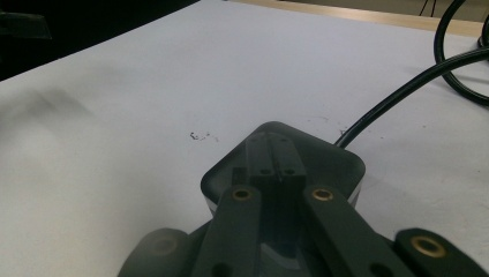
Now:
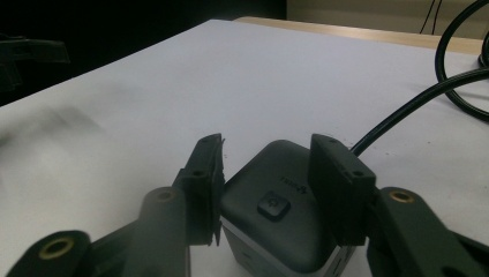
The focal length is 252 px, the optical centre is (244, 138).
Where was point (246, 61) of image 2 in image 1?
[240, 42]
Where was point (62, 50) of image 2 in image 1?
[44, 27]
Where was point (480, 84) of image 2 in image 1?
[479, 68]
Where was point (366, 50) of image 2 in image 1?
[363, 31]
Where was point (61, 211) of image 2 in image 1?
[47, 196]
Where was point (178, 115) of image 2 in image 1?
[168, 98]
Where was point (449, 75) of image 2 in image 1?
[447, 57]
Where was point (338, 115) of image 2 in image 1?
[333, 99]
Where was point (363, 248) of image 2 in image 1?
hidden
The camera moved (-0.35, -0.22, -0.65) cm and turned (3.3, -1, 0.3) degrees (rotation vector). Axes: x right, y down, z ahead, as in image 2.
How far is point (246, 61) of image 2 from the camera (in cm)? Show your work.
Same point in image 1: (240, 42)
Lens distortion: small
Without the rotation = (240, 42) rotated by (-3.3, 1, -0.3) degrees = (244, 58)
Disparity in y = 58 - 61 = -3 px, too small to triangulate
Estimated depth ≈ 38.2 cm
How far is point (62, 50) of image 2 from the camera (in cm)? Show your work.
Same point in image 1: (44, 27)
Lens distortion: small
Without the rotation = (44, 27) rotated by (-3.3, 1, -0.3) degrees = (55, 46)
Disparity in x = 55 - 62 = -7 px, too small to triangulate
Estimated depth ≈ 28.6 cm
